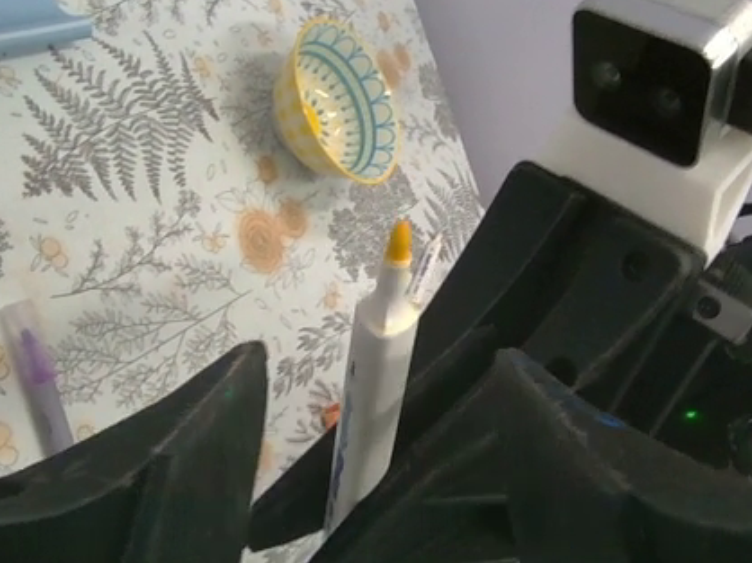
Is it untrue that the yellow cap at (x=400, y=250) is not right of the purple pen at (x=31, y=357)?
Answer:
yes
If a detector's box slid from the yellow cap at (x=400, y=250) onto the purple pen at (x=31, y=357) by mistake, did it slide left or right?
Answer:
left
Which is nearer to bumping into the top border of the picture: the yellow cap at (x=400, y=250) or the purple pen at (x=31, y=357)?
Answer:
the yellow cap
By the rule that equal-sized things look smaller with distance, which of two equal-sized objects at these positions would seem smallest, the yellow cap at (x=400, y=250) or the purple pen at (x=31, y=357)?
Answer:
the purple pen
